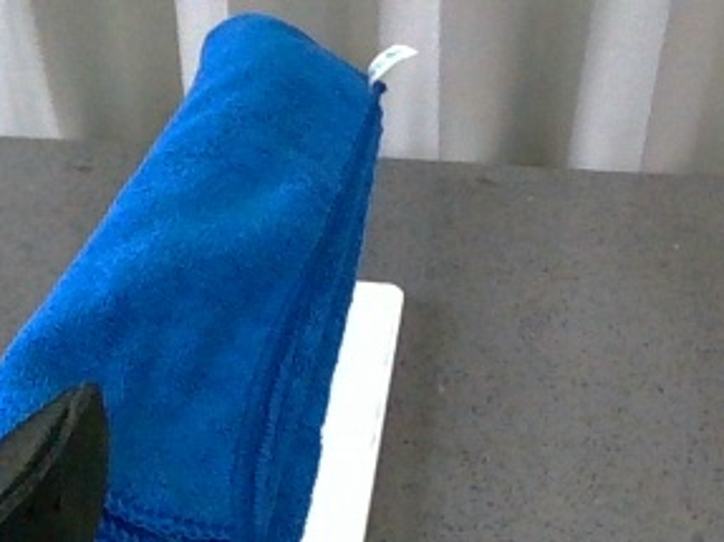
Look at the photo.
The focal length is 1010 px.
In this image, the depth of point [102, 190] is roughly 27 inches.
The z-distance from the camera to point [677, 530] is 18 inches.
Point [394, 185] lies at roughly 28 inches from the camera.
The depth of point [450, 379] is 21 inches.
